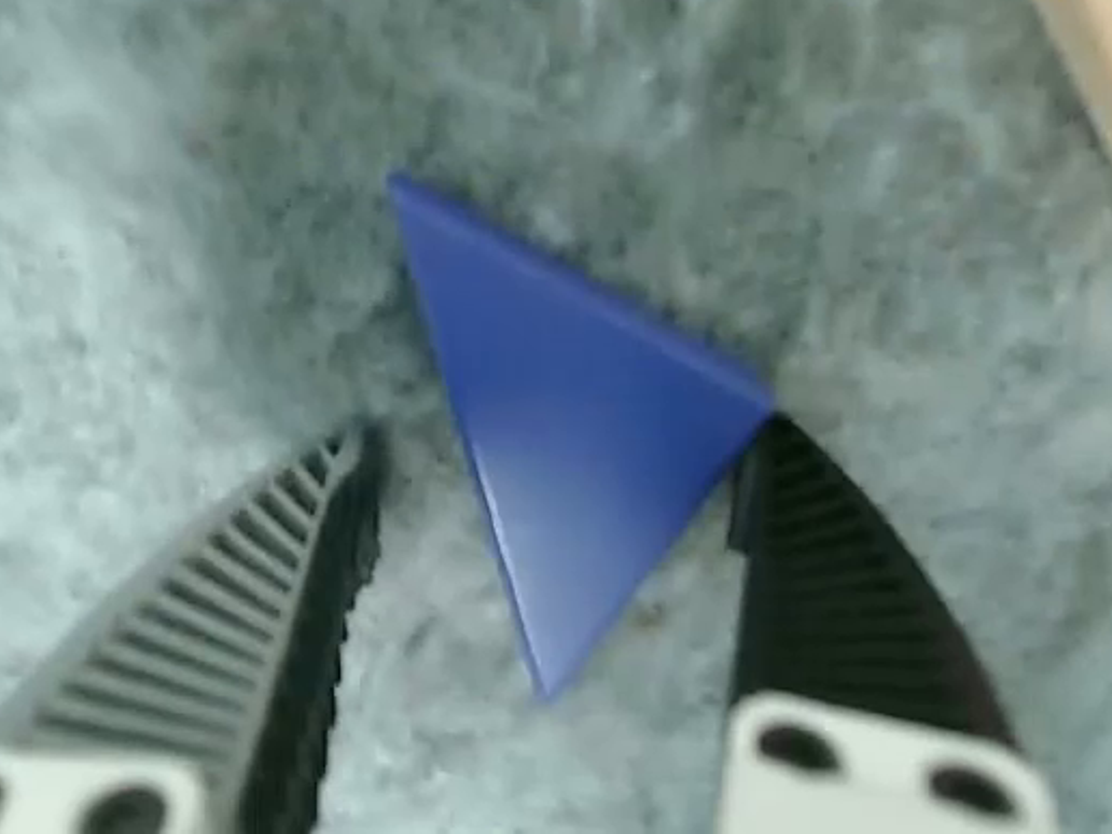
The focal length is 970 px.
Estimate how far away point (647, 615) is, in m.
0.129
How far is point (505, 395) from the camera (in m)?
0.108
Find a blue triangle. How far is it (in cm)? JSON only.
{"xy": [602, 423], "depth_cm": 10.9}
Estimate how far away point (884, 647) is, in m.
0.086
